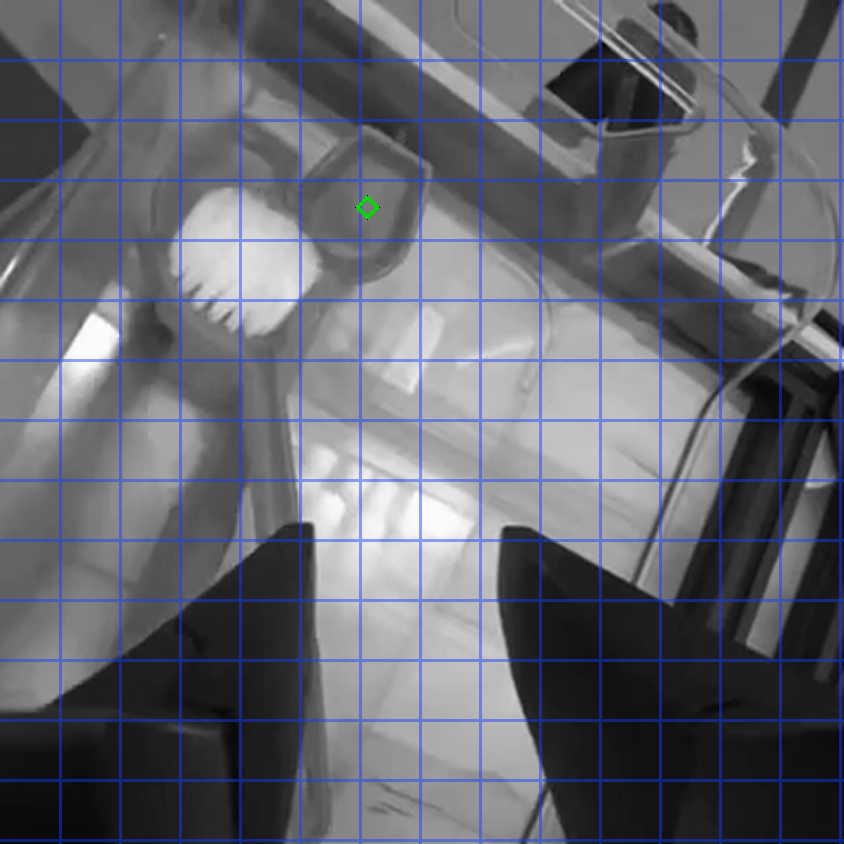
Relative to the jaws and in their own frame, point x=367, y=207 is 0.00 m left, 0.03 m up and 0.16 m forward.
